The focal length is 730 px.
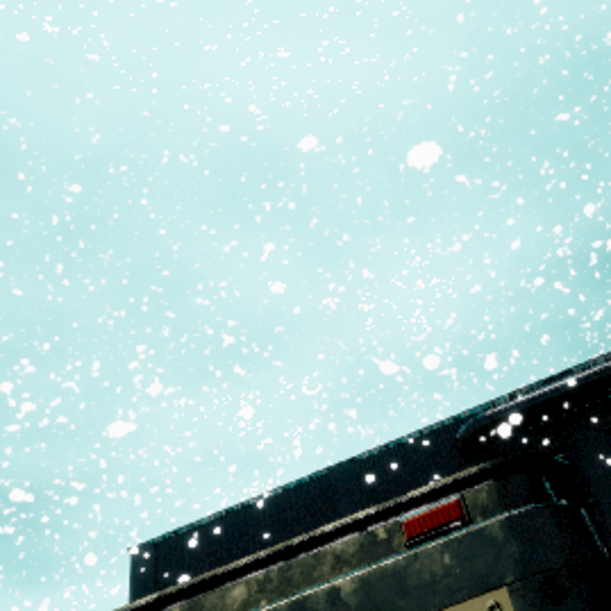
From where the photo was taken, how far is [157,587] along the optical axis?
26.9 m

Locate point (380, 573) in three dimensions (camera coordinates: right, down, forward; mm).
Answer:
(158, 523, 1476)

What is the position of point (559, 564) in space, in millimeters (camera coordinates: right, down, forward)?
(474, 473, 1345)

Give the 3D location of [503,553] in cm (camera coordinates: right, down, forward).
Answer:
(38, 46, 138)

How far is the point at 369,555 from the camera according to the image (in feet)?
5.11

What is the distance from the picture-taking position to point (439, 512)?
1.51 metres

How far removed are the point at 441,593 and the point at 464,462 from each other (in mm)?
23538

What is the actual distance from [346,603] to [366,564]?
10cm

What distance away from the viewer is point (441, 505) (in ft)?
4.97

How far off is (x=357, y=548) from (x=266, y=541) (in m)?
25.4

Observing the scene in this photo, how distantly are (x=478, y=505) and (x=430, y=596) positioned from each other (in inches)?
8.0

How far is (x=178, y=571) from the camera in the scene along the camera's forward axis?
2683cm

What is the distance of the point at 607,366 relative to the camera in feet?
71.9

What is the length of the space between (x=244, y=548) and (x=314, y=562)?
25.7 m

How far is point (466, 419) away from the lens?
80.9ft

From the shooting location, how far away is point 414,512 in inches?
61.4

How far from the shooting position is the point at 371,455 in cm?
2562
